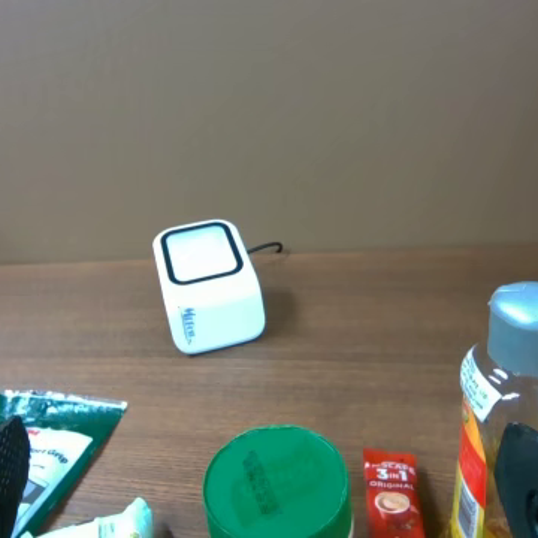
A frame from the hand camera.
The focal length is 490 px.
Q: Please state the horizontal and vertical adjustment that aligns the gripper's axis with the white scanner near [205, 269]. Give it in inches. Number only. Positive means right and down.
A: [-2.2, 4.7]
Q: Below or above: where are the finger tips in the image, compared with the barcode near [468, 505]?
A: above
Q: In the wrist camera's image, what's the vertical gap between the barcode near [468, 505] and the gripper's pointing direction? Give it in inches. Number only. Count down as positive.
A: 4.8
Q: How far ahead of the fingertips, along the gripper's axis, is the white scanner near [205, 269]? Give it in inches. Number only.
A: 13.5
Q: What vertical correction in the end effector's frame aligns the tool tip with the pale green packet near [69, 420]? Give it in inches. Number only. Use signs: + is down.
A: 7.8
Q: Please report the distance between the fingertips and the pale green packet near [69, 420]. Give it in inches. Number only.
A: 13.3
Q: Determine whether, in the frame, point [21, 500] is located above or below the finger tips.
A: below
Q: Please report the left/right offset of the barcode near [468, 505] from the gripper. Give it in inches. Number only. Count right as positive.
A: 3.7
